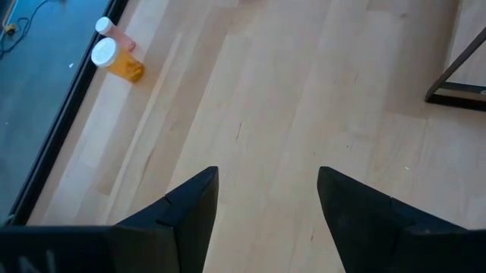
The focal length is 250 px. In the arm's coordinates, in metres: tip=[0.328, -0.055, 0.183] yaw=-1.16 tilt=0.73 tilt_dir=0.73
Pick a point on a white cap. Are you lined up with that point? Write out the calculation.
White cap: pixel (103, 53)
Going straight down, the gripper lands at: (299, 207)
Gap right in the picture ≈ -0.260 m
Gap up in the picture ≈ 0.220 m
Picture right, in the arm's axes = (cos(yaw), sin(yaw)) = (cos(-1.16), sin(-1.16)) = (0.399, -0.917)
Picture up, in the arm's axes = (-sin(yaw), cos(yaw)) = (0.917, 0.399)
Move = gap right × picture right + gap up × picture up = -0.260 × (0.399, -0.917) + 0.220 × (0.917, 0.399) = (0.098, 0.326) m
Goal = tip + move = (0.328, -0.055) + (0.098, 0.326) = (0.426, 0.271) m
Distance to move = √(0.098² + 0.326²) = 0.340 m
Lined up (within 0.02 m)? 0.340 ≥ 0.02, so no
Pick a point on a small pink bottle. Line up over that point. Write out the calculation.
Small pink bottle: pixel (107, 29)
Going straight down, the gripper lands at: (299, 207)
Gap right in the picture ≈ -0.269 m
Gap up in the picture ≈ 0.271 m
Picture right, in the arm's axes = (cos(yaw), sin(yaw)) = (cos(-1.16), sin(-1.16)) = (0.399, -0.917)
Picture up, in the arm's axes = (-sin(yaw), cos(yaw)) = (0.917, 0.399)
Move = gap right × picture right + gap up × picture up = -0.269 × (0.399, -0.917) + 0.271 × (0.917, 0.399) = (0.141, 0.355) m
Goal = tip + move = (0.328, -0.055) + (0.141, 0.355) = (0.469, 0.300) m
Distance to move = √(0.141² + 0.355²) = 0.382 m
Lined up to begin with (within 0.02 m)? 0.382 ≥ 0.02, so no
